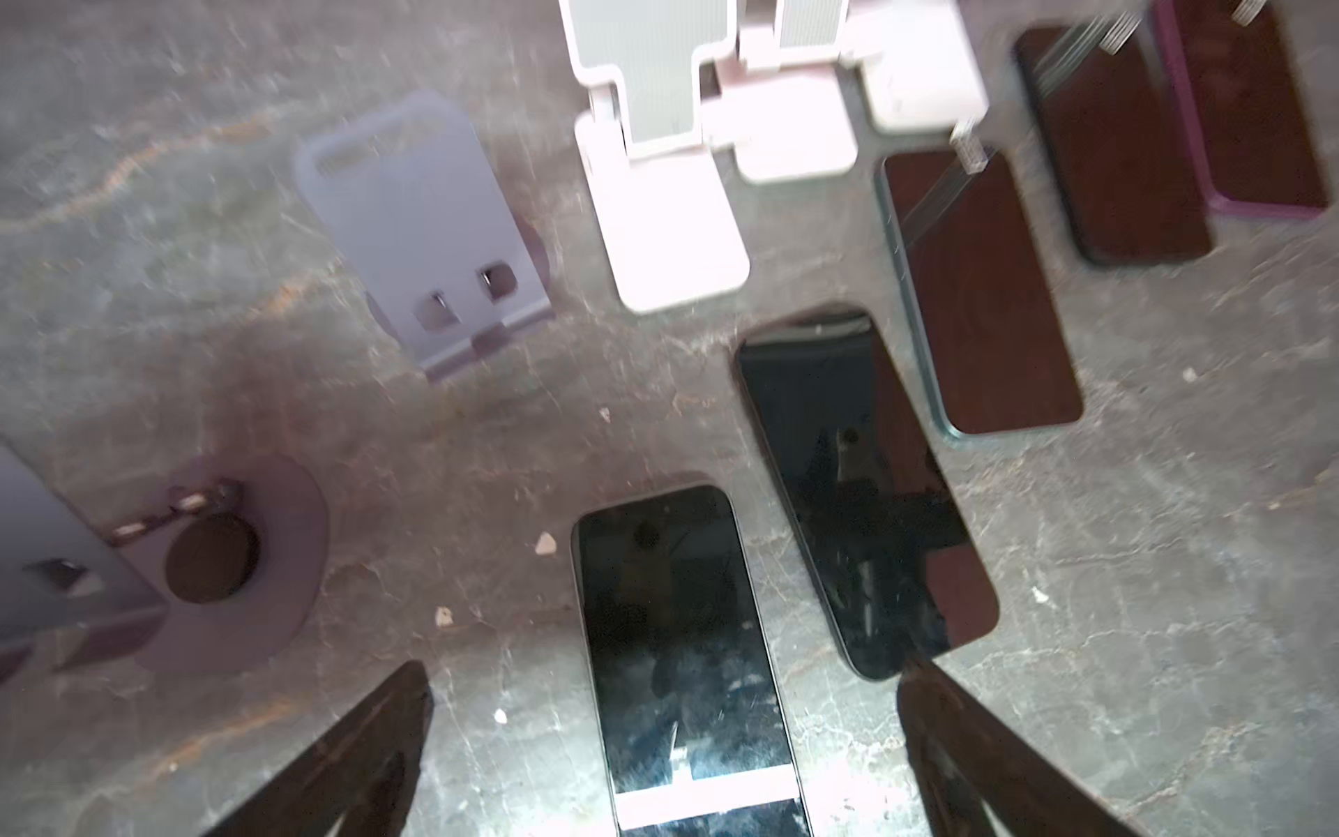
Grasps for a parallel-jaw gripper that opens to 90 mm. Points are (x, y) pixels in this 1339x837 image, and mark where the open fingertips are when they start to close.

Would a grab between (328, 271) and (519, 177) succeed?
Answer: Yes

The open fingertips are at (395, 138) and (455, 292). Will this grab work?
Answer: Yes

